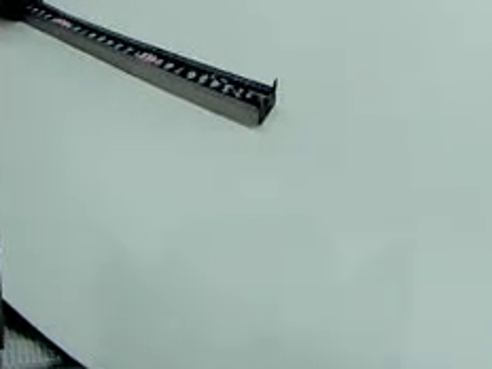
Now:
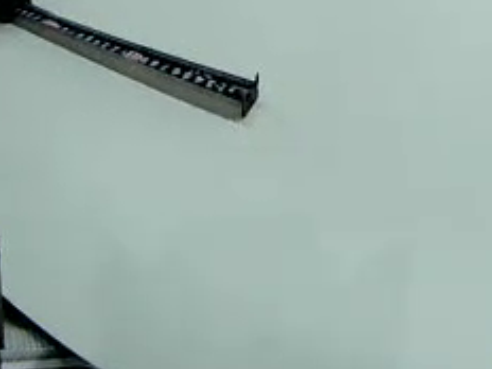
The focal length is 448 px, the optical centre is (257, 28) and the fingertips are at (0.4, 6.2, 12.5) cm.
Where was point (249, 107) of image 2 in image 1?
[267, 113]
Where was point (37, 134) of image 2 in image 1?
[45, 136]
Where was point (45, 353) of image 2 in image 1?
[51, 363]
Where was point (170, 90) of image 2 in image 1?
[183, 93]
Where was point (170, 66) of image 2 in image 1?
[185, 69]
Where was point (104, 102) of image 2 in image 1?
[114, 103]
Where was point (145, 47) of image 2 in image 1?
[160, 49]
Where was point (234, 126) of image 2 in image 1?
[246, 130]
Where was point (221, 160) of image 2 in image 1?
[229, 162]
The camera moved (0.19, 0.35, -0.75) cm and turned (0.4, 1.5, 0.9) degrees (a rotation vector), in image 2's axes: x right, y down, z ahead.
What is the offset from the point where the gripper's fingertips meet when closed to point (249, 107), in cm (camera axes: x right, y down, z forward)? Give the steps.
Same point in image 1: (267, 113)
Lens distortion: small
Corrected for the turn = (267, 113) rotated by (-0.4, -1.5, -0.9) degrees = (257, 116)
Parallax in y = 116 - 107 = 9 px, too small to triangulate
Estimated depth ≈ 31.2 cm
Right of the camera = (x - centre x) · depth / focal length = (249 - 257) · 31.2 / 448 = -0.6 cm
Down from the camera = (y - centre y) · depth / focal length = (107 - 28) · 31.2 / 448 = 5.5 cm
Offset = (right, down, depth) - fingertips = (-0.6, 5.5, 31.2) - (0.4, 6.2, 12.5) = (-1.0, -0.7, 18.7) cm
Between the fingers? no
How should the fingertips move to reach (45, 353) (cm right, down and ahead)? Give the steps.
Same point in image 1: (51, 363)
Lens distortion: too large to triangulate
Estimated depth ≈ 16.8 cm
Right of the camera ≈ -11.1 cm
Down from the camera ≈ 16.9 cm
Offset = (right, down, depth) - fingertips = (-11.1, 16.9, 16.8) - (0.4, 6.2, 12.5) = (-11.5, 10.7, 4.3) cm
Between the fingers? no
